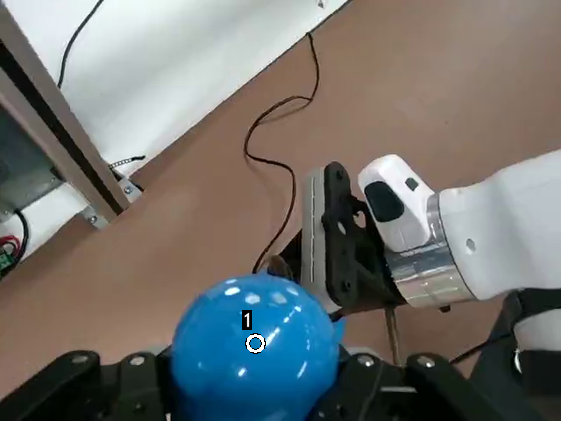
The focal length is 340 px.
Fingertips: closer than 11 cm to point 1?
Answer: Yes.
